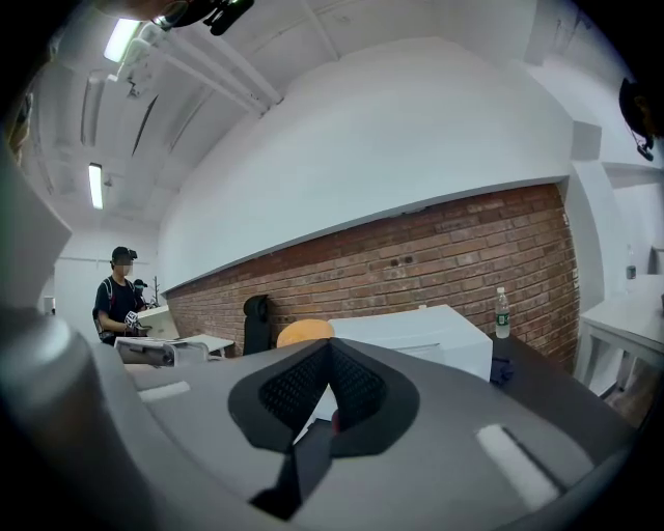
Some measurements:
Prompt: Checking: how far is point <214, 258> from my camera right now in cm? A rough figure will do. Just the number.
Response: 121

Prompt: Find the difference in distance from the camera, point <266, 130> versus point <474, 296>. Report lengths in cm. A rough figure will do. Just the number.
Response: 45

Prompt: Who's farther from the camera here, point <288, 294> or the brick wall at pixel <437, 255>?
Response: point <288, 294>

